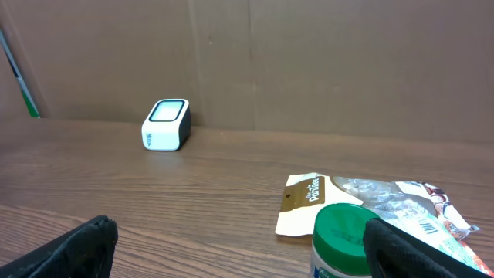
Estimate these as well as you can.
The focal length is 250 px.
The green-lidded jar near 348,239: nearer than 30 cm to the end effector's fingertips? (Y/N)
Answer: Y
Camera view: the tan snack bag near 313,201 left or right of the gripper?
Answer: right
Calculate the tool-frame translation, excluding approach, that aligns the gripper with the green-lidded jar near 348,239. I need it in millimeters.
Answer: right by 88 mm, down by 97 mm
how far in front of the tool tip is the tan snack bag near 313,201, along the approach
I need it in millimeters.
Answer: 199 mm
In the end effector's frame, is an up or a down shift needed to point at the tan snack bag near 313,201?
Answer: down
